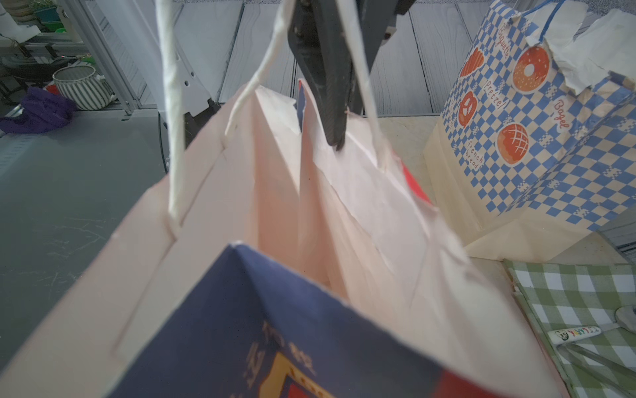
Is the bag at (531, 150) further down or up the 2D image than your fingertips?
Up

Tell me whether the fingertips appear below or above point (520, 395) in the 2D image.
Above

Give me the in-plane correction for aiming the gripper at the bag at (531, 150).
Right by 9.5 in, up by 1.4 in

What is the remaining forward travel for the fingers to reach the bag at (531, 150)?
7.6 in

